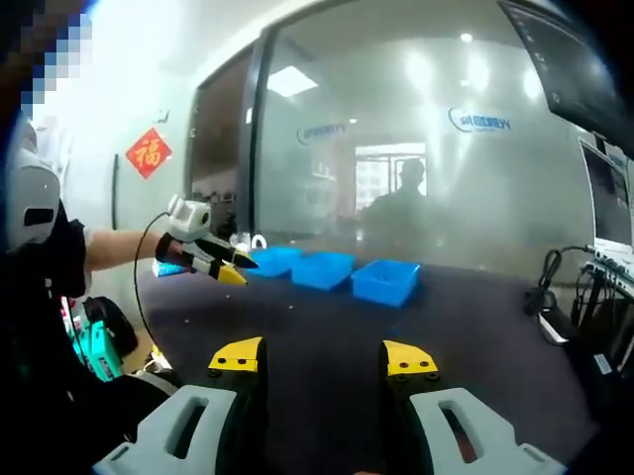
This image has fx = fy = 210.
distance the point at [372, 336] to the dark table at [466, 327] = 6.7 in.
dist the point at [343, 73] to the point at [269, 251] = 32.2 in.
the point at [176, 158] rearward offset from the point at [379, 202] = 24.4 in.
distance from the point at [348, 243] to the point at [176, 158] = 65.2 in.
